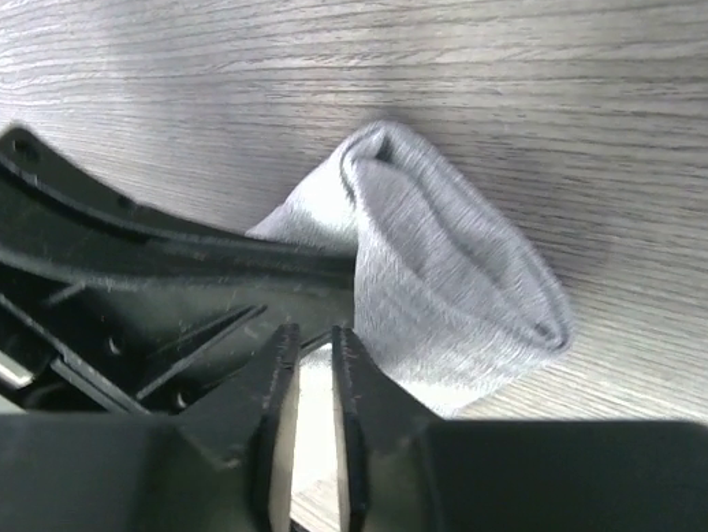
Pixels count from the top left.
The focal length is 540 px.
[request] What's the spatial distance between the point at (681, 308) and the point at (274, 255) (cm)? No need to be exact.
[reply] I'd say 11 cm.
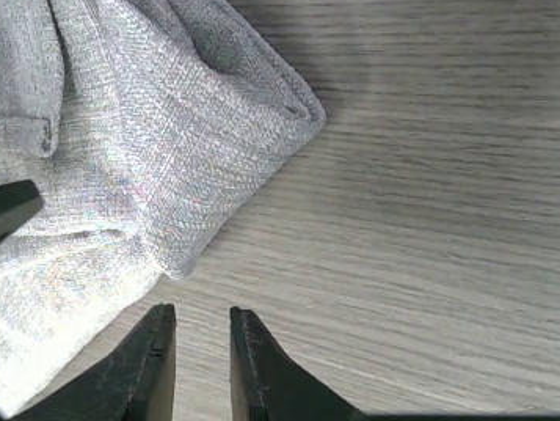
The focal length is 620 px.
[request] What's the spatial distance between the point at (243, 270) and the point at (49, 33) (cm)? No need to be exact.
[reply] I'd say 9 cm.
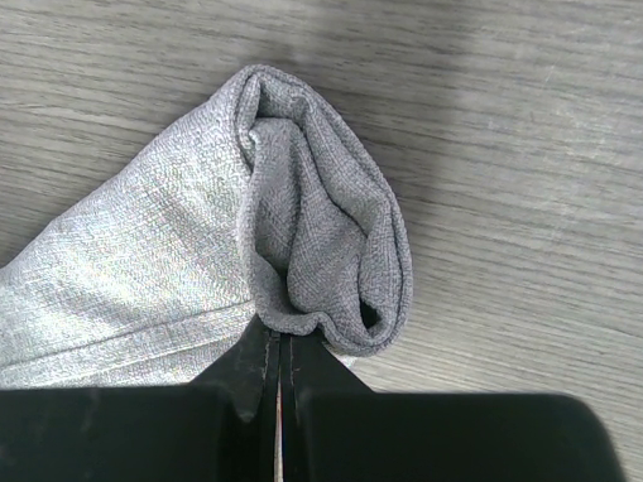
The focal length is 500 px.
[request] What's the spatial distance between the point at (318, 3) and the point at (123, 208) (cm)? No need to be exact.
[reply] I'd say 8 cm.
